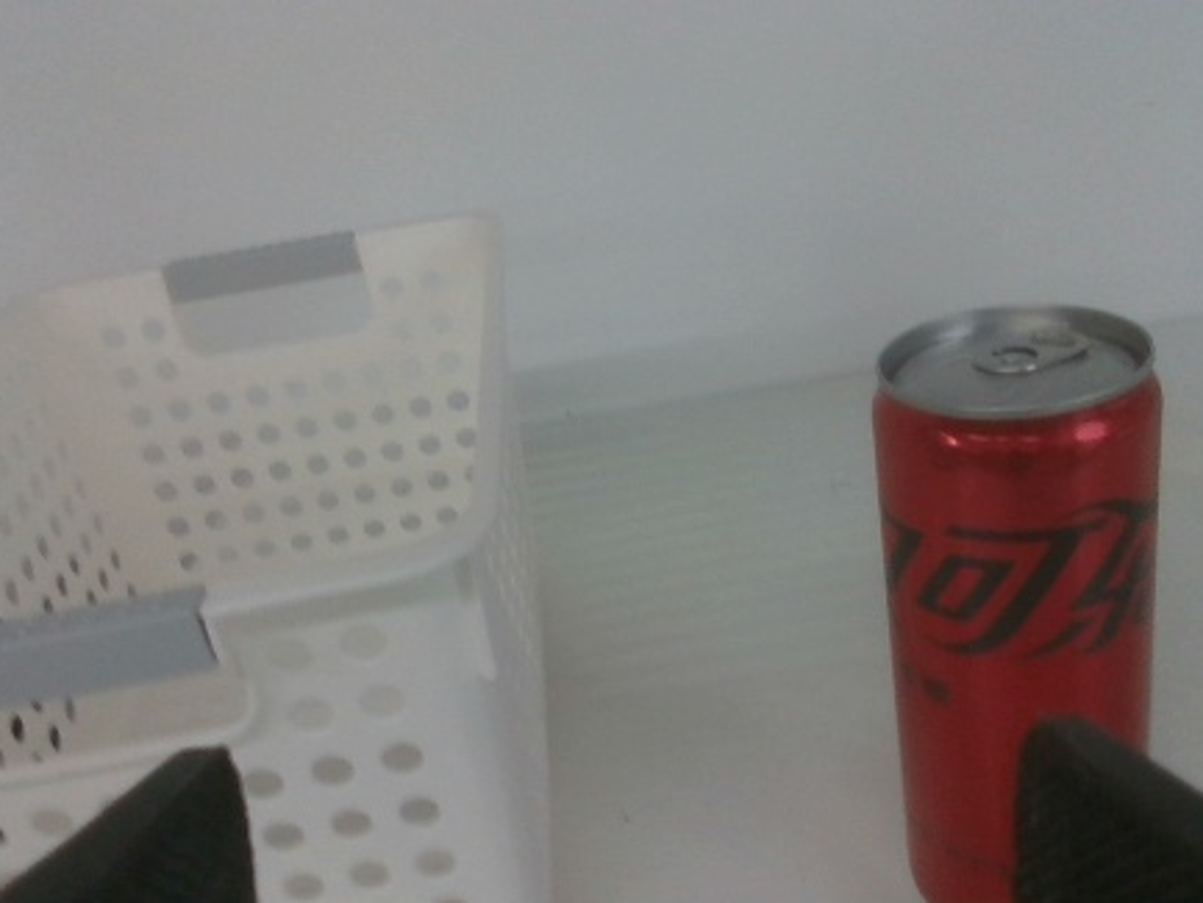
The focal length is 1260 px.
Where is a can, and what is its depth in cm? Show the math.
Position in the image: (1015, 412)
Opposite edges: (890, 625), (1151, 625)
Apparent span = 1151 − 890 = 261 px
True span ≈ 5.4 cm
Depth = focal length × true span ÷ apparent span = 1260 × 5.4 ÷ 261 = 26.1 cm
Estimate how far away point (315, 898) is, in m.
0.276
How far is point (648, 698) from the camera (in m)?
0.419
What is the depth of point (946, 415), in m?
0.247
